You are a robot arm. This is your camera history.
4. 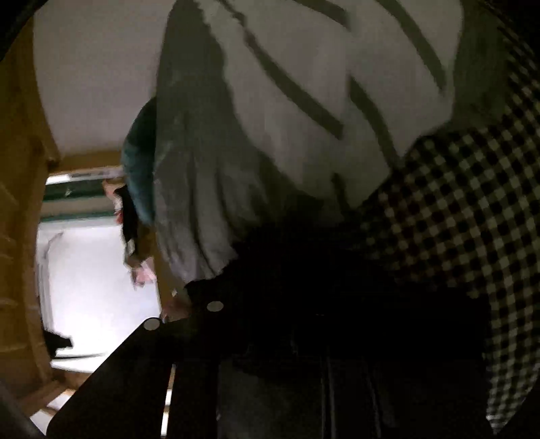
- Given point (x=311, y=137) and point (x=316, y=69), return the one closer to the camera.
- Point (x=316, y=69).
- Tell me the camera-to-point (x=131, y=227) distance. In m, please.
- About 0.967 meters.
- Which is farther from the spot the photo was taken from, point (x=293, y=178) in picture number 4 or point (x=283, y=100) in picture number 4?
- Point (x=293, y=178) in picture number 4.
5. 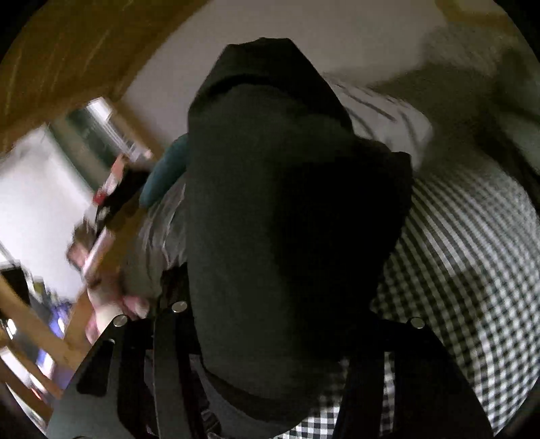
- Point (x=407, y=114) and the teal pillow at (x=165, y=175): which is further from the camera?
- The teal pillow at (x=165, y=175).
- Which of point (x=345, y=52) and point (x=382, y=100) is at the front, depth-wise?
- Point (x=382, y=100).
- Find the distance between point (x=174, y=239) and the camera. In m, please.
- About 0.536 meters.
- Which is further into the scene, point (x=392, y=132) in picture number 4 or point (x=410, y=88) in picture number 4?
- Point (x=392, y=132) in picture number 4.
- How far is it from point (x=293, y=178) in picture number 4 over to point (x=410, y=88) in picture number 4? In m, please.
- About 0.111 meters.
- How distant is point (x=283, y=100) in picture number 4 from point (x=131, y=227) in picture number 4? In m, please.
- About 1.160 meters.
